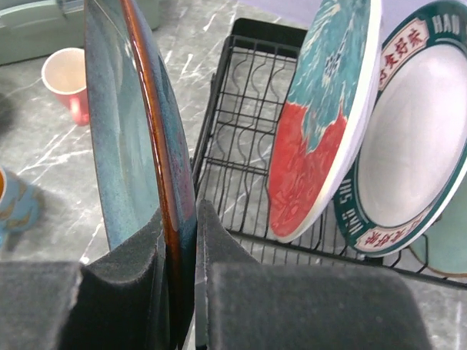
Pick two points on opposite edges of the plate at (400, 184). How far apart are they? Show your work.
Real size ≈ 17.6 cm
Opposite edges: (379, 256), (460, 1)
Apparent size = sqrt((460 - 379)^2 + (256 - 1)^2) = 268 px
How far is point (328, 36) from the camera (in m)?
0.294
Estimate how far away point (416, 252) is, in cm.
29.1
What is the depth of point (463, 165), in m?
0.177
